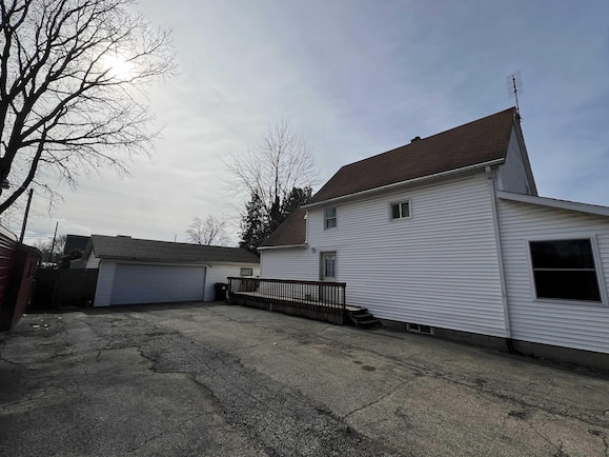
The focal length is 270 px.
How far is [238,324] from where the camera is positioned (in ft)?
30.8

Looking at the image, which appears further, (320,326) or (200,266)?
(200,266)

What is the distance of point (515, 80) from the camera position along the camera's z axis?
1058cm

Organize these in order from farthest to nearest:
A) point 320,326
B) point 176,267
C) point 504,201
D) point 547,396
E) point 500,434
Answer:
point 176,267, point 320,326, point 504,201, point 547,396, point 500,434

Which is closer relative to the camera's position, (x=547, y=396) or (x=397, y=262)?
(x=547, y=396)

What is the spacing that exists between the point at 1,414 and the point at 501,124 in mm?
13558

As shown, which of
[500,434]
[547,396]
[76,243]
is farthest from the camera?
[76,243]

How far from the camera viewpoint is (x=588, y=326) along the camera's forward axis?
6072 mm

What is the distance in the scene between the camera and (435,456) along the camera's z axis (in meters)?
2.88

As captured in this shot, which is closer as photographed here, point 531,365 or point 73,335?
point 531,365

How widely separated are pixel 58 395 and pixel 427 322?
8.69 m

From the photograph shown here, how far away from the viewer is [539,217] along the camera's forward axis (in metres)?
6.78

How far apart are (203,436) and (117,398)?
182 centimetres

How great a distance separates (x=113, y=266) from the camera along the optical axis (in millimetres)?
14549

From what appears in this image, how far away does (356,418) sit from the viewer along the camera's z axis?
11.8 feet

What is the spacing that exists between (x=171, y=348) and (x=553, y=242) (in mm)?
9449

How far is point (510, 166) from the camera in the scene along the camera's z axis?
8731mm

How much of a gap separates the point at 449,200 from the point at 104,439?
907cm

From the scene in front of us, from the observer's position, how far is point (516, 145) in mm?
9714

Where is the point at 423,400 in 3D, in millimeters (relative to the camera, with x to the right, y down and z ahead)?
(1765, 2549, 4146)

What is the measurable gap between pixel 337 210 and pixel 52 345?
9.79 meters

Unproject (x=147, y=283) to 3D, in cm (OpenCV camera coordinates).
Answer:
(-902, 315, 1572)

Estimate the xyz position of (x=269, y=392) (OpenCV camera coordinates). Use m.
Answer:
(-0.54, 2.51, 4.28)
